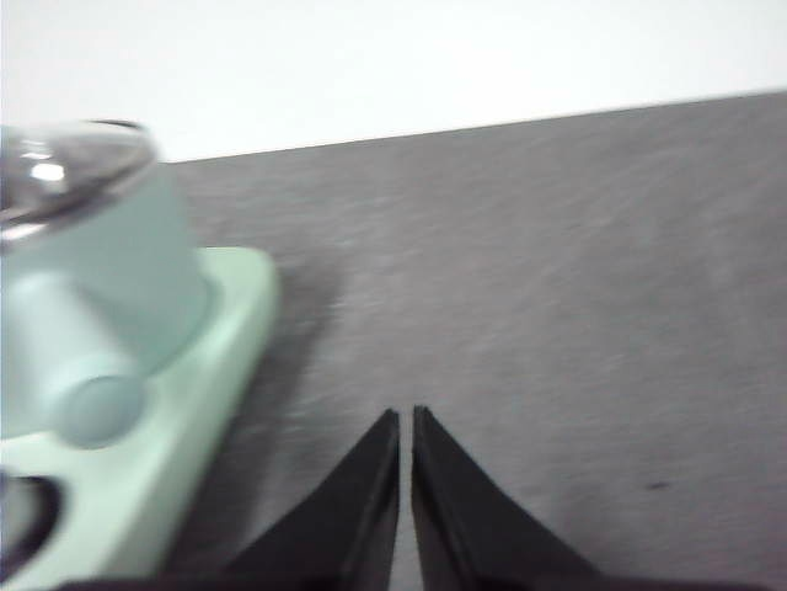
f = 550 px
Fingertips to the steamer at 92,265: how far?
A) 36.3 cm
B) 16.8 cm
B
